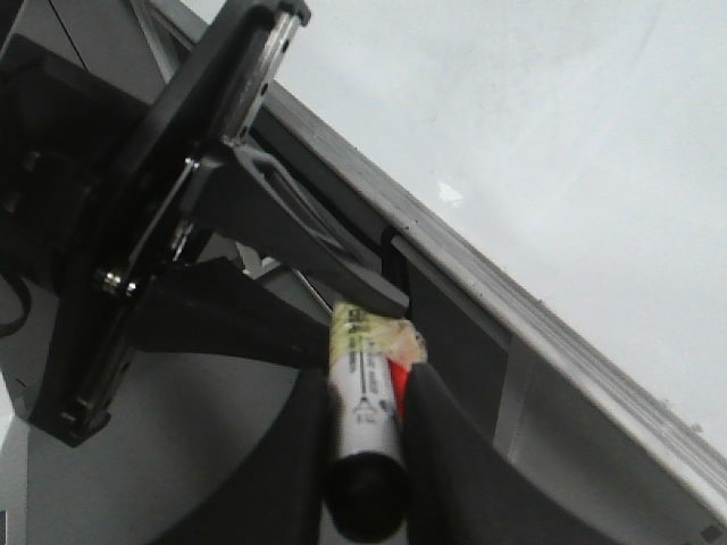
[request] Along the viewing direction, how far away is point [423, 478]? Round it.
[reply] The depth of point [423, 478] is 8 cm.
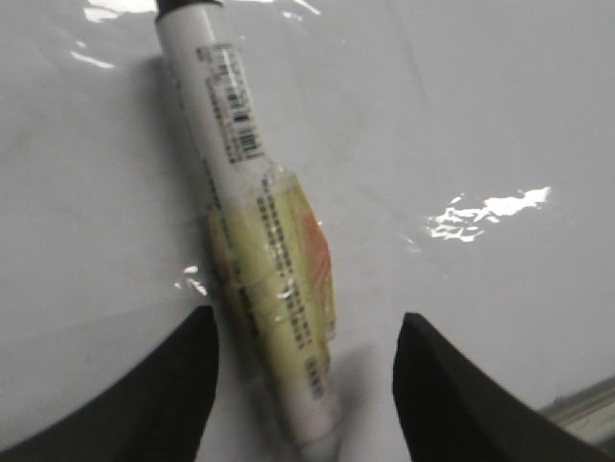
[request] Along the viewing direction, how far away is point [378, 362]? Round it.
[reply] The depth of point [378, 362] is 15 cm.
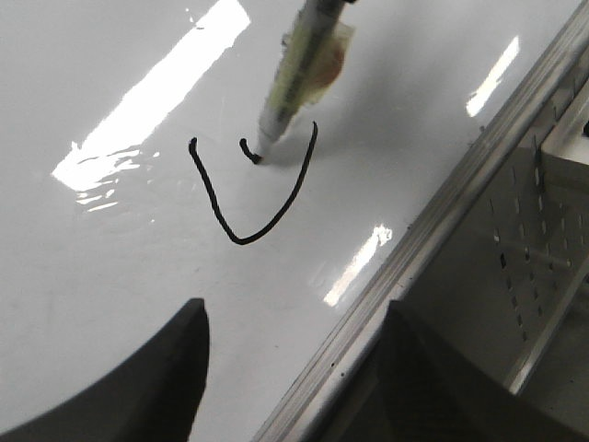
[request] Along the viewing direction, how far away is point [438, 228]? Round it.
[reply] The depth of point [438, 228] is 25 cm.
